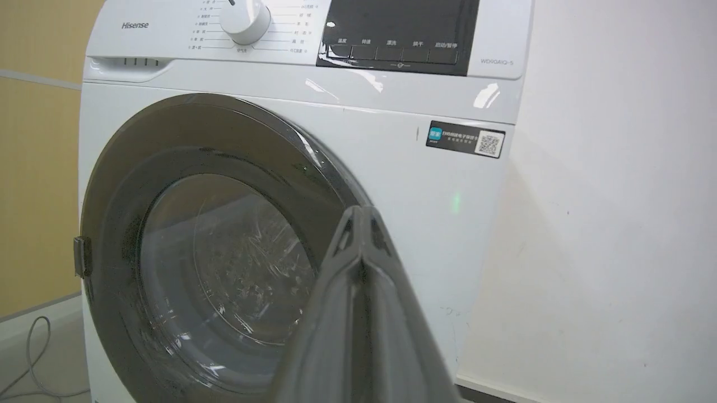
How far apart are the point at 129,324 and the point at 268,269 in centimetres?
24.2

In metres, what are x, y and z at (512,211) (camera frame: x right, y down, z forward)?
(0.378, 0.027, 0.654)

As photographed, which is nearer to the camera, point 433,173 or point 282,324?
point 433,173

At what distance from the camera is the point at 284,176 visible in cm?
29.0

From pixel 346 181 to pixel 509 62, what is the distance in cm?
19.1

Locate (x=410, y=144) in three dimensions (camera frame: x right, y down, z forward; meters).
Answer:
(0.055, -0.057, 0.278)

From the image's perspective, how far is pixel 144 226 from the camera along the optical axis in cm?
39.8

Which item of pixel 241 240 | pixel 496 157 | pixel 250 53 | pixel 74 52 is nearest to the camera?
pixel 496 157

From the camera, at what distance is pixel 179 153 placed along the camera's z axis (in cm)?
33.4

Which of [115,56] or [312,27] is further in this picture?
[115,56]

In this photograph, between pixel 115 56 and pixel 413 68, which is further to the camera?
pixel 115 56

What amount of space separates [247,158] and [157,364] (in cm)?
35.3

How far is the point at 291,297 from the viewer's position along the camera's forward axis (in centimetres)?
37.8

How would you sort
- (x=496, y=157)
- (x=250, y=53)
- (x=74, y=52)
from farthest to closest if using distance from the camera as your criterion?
(x=74, y=52)
(x=250, y=53)
(x=496, y=157)

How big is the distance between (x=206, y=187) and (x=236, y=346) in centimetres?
24.3

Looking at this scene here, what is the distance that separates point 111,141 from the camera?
0.35m

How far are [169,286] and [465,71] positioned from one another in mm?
508

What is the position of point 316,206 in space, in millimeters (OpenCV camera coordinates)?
(-41, 6, 283)

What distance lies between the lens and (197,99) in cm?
31.3

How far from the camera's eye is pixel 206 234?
39.8cm

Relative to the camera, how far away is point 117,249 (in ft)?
1.30

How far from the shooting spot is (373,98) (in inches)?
11.28

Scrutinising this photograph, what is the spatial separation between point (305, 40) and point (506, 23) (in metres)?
0.21
